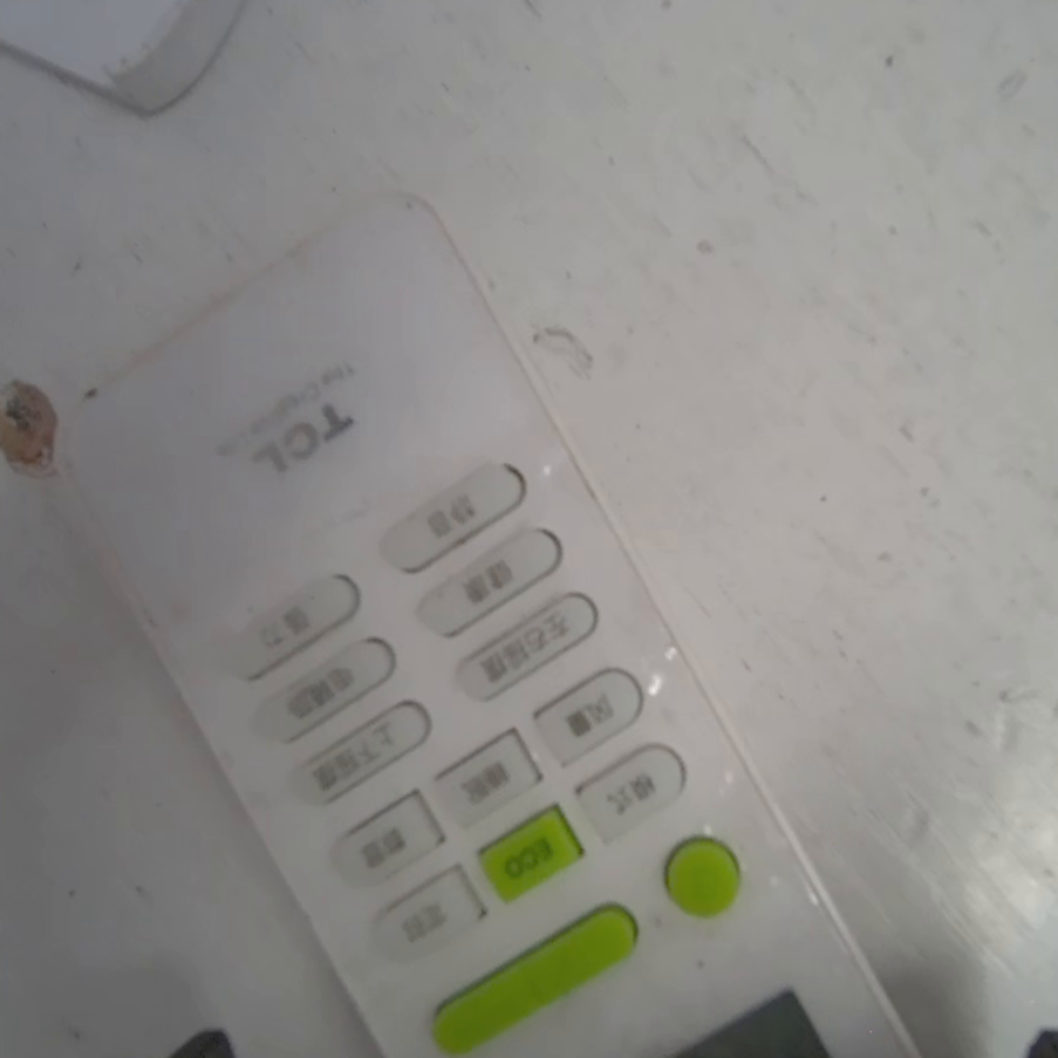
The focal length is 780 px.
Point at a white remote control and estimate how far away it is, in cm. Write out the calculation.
Pixel: (626, 1009)
Edge pixels: (315, 929), (716, 711)
Size in the image = √((716 − 315)² + (929 − 711)²) = 456 px
Real size ≈ 5.8 cm
Depth = focal length × real size ÷ size in the image = 780 × 5.8 ÷ 456 = 9.9 cm
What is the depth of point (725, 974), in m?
0.10
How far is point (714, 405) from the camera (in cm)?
10.3
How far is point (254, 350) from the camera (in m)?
0.10
